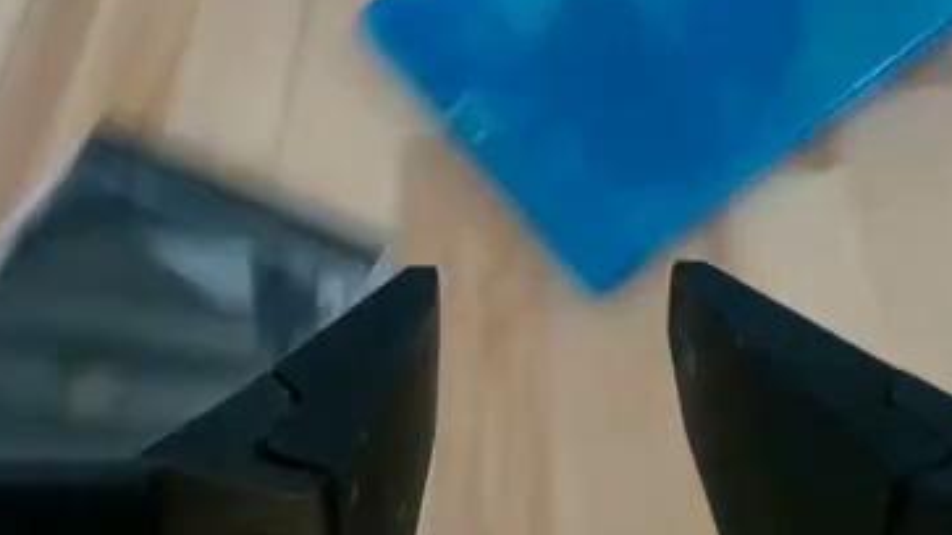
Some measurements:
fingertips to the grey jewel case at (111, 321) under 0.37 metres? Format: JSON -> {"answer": true}
